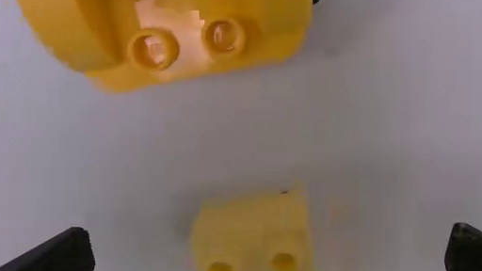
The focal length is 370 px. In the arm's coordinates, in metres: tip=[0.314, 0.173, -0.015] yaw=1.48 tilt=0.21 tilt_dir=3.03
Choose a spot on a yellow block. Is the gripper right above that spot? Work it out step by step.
Yellow block: at (250, 243)
Going straight down, the gripper lands at: (268, 246)
Error right in the image ≈ -0.005 m
Error up in the image ≈ 0.001 m
Image right, in the arm's axes = (cos(yaw), sin(yaw)) = (cos(1.48), sin(1.48)) = (0.091, 0.996)
Image up, in the arm's axes = (-sin(yaw), cos(yaw)) = (-0.996, 0.091)
Move = error right × image right + error up × image up = -0.005 × (0.091, 0.996) + 0.001 × (-0.996, 0.091) = (-0.001, -0.005) m
Target = tip + move = (0.314, 0.173) + (-0.001, -0.005) = (0.313, 0.168) m
Length of the move = √((-0.001)² + (-0.005)²) = 0.005 m
Lined up (within 0.02 m)? 0.005 < 0.02, so yes
